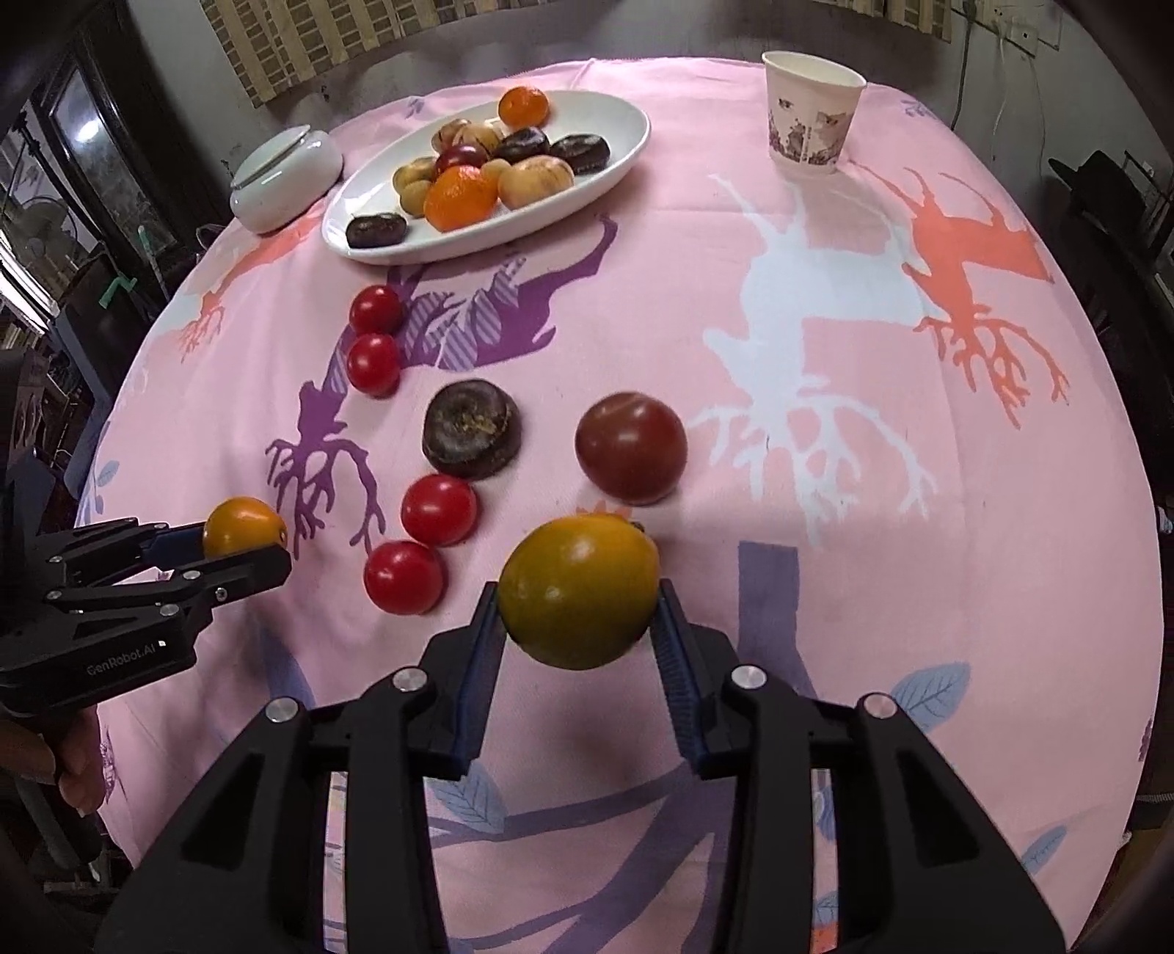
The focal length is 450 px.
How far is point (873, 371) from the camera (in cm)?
16.9
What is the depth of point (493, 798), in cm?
13.6
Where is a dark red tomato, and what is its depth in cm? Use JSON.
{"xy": [438, 511], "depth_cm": 16.4}
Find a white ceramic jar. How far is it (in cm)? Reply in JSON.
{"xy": [291, 170], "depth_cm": 30.5}
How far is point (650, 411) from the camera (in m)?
0.149
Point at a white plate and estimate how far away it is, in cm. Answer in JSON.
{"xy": [577, 111], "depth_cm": 29.3}
